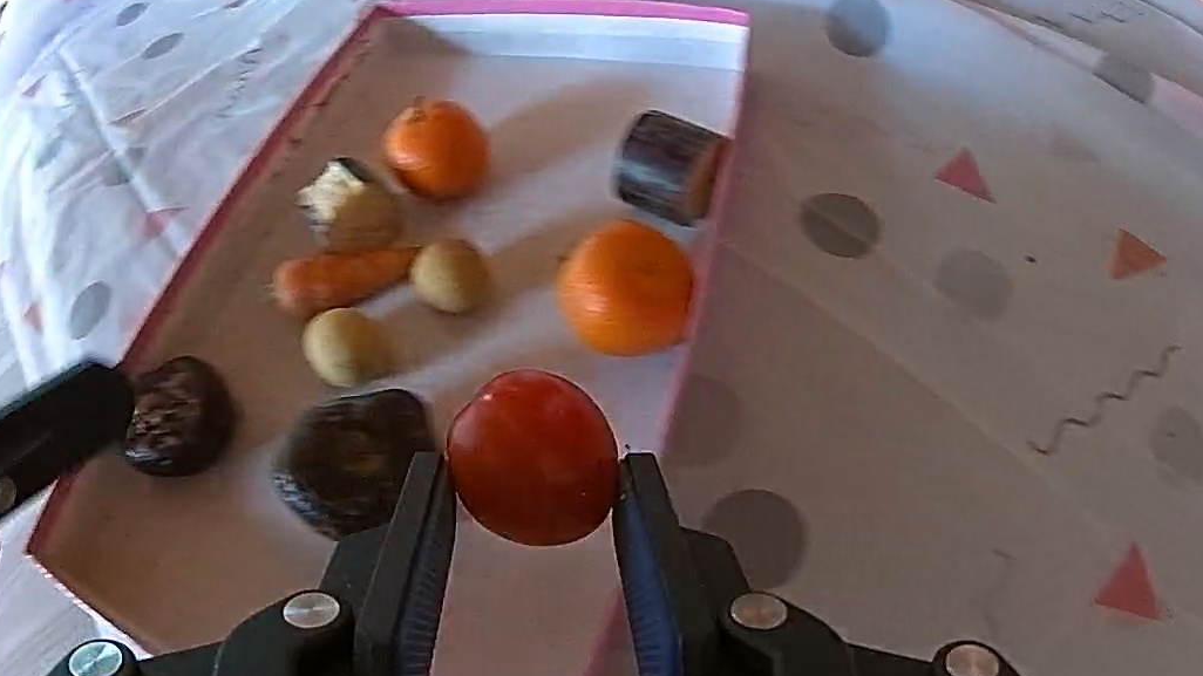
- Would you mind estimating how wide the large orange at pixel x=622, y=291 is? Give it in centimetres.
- I'd say 4.0 centimetres.
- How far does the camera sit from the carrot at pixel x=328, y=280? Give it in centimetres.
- I'd estimate 25.1 centimetres.
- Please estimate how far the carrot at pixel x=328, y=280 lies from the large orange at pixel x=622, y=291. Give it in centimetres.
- That's roughly 10.8 centimetres.
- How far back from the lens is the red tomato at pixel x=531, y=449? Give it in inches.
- Approximately 4.4 inches.
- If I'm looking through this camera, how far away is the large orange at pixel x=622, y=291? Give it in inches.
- 8.1 inches or so.
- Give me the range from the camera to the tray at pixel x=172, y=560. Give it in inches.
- Around 8.4 inches.
